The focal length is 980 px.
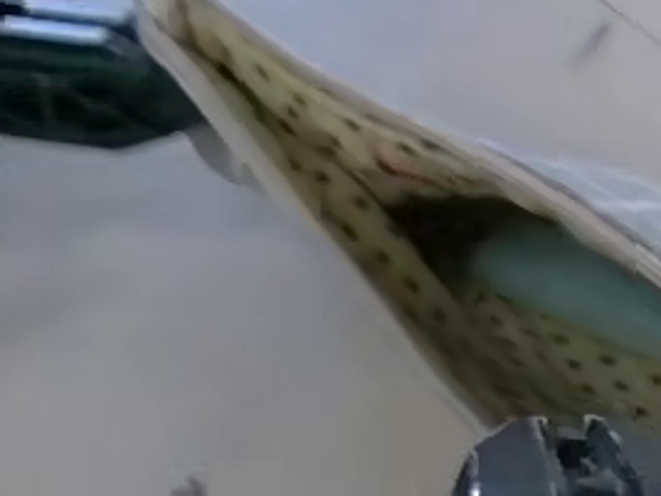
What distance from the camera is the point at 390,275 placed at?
0.691 ft

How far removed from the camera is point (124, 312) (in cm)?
29.1

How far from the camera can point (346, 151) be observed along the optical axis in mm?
205

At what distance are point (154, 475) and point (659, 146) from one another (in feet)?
0.61

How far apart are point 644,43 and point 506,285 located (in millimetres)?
179

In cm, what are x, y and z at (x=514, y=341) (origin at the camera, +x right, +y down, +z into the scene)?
(4.1, 2.1, 21.4)

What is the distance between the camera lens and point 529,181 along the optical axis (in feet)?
0.59

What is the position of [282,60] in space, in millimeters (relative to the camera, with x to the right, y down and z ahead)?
(-9, -38, 208)

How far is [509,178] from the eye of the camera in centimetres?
18.2

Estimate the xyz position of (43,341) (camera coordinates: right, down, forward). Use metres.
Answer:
(-0.081, 0.028, 0.290)

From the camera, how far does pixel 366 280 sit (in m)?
0.21

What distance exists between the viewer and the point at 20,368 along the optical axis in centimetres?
28.4

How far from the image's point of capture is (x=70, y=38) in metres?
0.24

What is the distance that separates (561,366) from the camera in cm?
20.9
